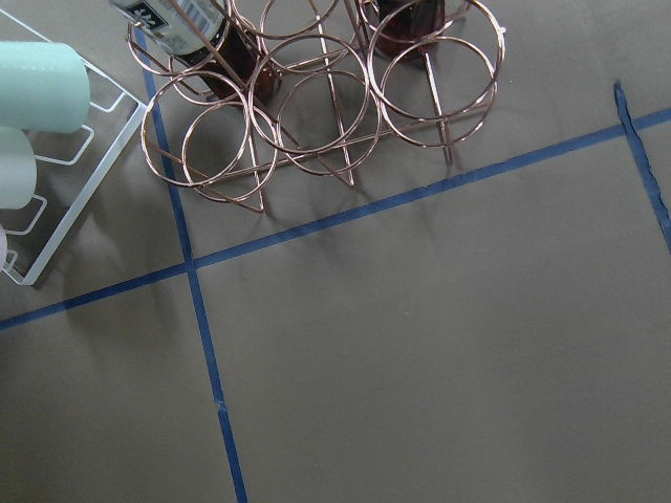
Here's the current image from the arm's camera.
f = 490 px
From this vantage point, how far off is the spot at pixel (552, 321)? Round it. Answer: 39 centimeters
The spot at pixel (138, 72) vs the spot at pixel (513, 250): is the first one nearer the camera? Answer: nope
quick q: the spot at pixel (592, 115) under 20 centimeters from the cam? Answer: nope
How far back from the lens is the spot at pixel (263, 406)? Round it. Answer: 44 centimeters
